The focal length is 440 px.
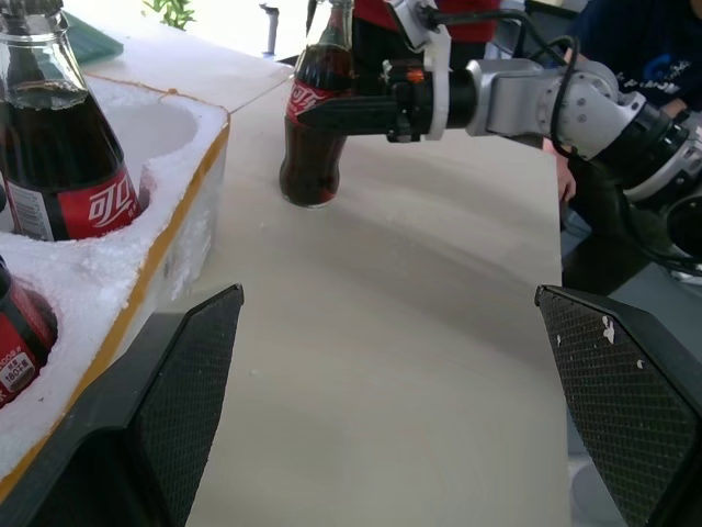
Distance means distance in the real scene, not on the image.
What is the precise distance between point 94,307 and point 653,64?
109.1 centimetres

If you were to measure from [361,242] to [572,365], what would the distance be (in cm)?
30.4

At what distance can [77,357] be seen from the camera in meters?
0.146

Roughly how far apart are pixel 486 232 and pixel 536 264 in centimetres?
5.8

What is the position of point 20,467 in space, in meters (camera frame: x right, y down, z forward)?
(-0.092, 0.056, 0.118)

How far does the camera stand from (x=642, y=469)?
0.066 m

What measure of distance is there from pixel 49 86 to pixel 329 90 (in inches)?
8.00

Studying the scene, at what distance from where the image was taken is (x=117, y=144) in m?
0.200

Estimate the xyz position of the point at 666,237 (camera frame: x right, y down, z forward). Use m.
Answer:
(0.255, -0.022, 0.346)

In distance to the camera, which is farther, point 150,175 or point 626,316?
point 150,175

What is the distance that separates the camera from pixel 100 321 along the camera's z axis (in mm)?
158

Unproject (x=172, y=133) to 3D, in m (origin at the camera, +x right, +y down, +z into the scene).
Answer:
(-0.118, -0.087, 0.285)

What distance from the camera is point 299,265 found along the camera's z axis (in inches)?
13.77

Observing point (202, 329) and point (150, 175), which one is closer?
point (202, 329)

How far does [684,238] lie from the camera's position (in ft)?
1.037

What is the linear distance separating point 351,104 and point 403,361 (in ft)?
0.638

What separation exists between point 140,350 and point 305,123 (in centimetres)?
30.1

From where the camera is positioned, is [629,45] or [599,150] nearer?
[599,150]

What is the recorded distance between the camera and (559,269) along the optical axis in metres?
0.416

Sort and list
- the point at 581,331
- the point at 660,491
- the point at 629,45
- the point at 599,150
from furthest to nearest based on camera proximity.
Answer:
the point at 629,45 → the point at 599,150 → the point at 581,331 → the point at 660,491

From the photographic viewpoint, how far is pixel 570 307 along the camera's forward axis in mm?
90

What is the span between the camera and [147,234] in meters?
0.191

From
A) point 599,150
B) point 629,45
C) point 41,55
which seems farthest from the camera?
point 629,45
